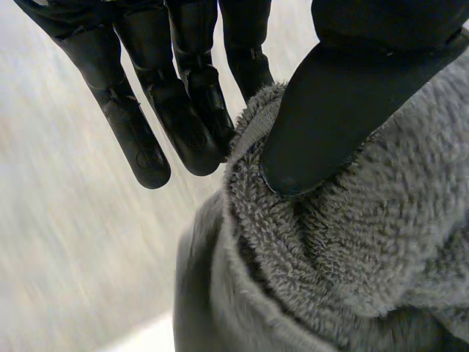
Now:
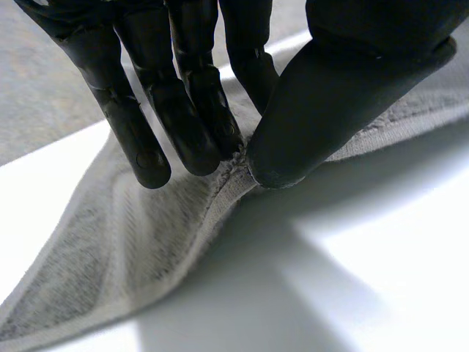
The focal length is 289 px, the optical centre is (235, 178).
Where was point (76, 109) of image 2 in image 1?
[83, 338]
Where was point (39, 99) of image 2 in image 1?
[37, 331]
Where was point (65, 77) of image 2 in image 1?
[76, 299]
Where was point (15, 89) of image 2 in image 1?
[10, 323]
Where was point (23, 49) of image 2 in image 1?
[34, 273]
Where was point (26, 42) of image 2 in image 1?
[38, 264]
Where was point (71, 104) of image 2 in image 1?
[77, 332]
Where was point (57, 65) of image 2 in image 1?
[69, 286]
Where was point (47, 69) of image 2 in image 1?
[57, 292]
